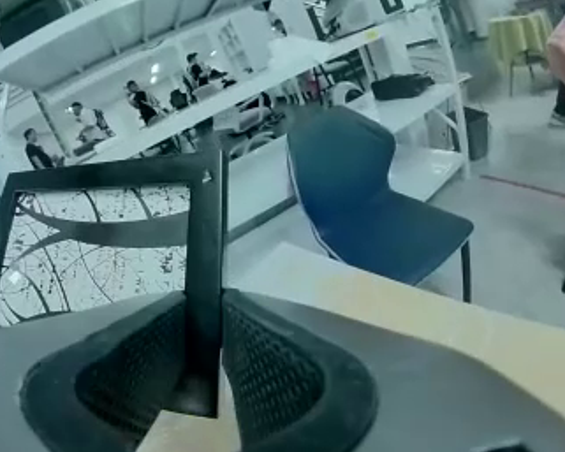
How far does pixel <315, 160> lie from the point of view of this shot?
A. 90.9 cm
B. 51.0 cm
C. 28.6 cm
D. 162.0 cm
A
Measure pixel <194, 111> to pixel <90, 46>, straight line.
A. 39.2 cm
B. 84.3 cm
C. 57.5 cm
C
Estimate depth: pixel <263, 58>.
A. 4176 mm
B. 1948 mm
A
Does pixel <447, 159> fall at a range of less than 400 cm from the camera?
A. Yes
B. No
A
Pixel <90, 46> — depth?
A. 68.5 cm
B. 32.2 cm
A
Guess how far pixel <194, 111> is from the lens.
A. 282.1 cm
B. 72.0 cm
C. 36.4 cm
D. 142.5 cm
B
